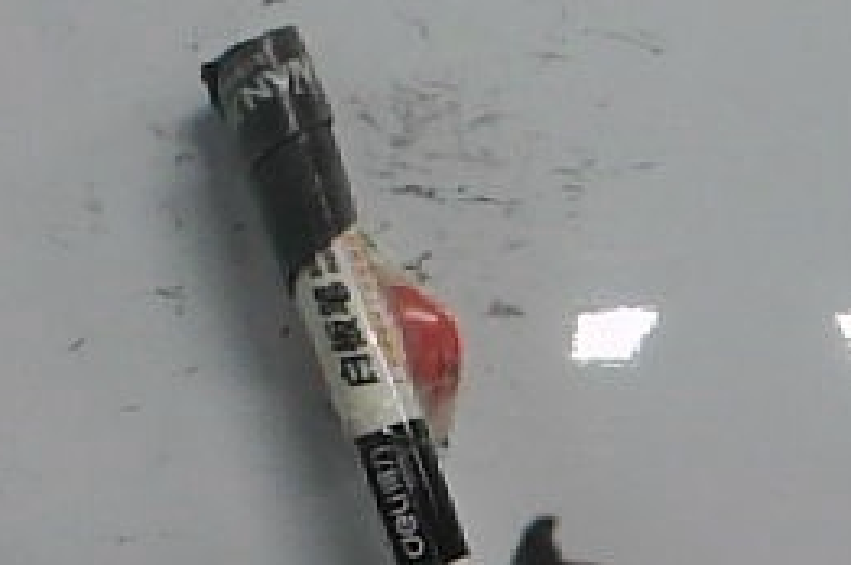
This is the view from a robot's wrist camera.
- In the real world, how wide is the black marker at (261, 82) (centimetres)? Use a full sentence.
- A grasp on the black marker at (261, 82) requires a jaw opening of about 1.6 cm.
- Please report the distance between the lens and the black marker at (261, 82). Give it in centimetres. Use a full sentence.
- Looking through the camera, the black marker at (261, 82) is about 30.7 cm away.
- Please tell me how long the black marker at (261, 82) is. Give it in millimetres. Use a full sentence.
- The length of the black marker at (261, 82) is about 108 mm.
